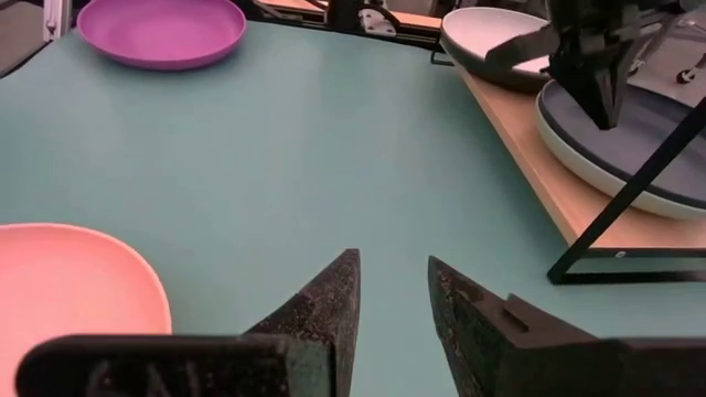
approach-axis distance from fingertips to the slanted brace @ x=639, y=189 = 11.5 cm
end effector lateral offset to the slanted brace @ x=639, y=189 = right 16.7 cm
